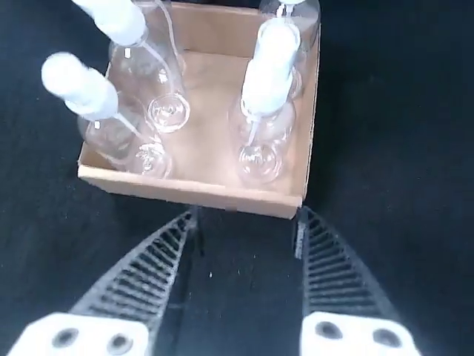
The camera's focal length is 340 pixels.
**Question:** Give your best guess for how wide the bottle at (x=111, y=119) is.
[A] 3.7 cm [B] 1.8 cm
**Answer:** [A] 3.7 cm

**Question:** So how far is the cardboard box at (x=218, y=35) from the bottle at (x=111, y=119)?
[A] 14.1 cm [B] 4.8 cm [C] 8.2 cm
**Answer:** [A] 14.1 cm

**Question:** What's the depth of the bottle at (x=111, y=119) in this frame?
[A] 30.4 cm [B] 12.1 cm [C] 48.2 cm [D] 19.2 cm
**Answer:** [D] 19.2 cm

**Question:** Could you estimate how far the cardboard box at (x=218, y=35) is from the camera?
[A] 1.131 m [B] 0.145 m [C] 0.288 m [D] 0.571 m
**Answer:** [C] 0.288 m

